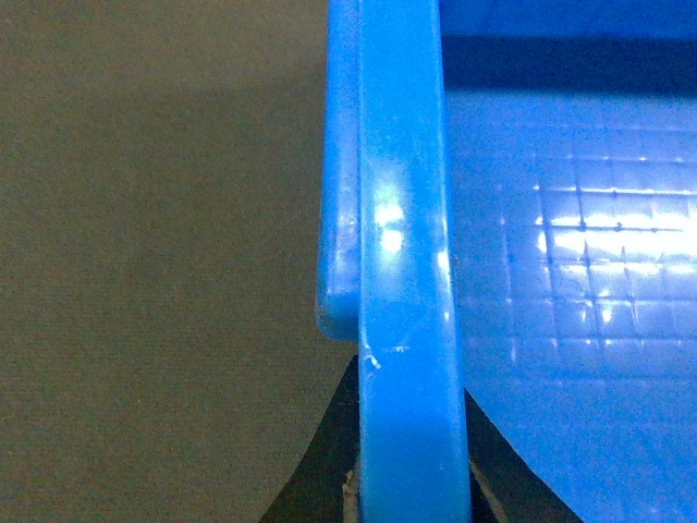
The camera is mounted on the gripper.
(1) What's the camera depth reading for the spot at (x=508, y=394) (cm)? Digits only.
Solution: 22.2
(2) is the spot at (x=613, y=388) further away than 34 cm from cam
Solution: No.
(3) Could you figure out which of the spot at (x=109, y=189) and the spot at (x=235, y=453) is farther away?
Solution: spot at (x=109, y=189)
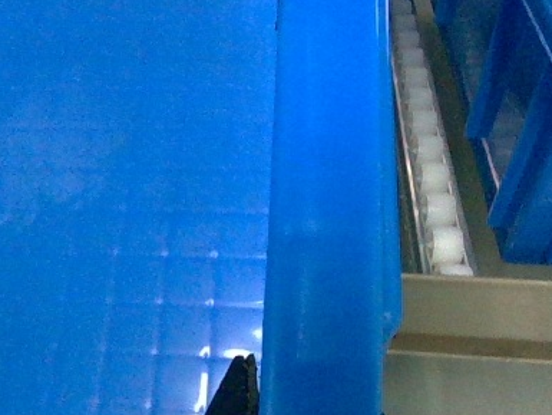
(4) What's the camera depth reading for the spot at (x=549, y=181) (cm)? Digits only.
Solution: 37.3
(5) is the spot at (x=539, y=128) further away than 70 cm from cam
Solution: No.
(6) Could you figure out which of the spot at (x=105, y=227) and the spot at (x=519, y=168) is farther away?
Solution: spot at (x=519, y=168)
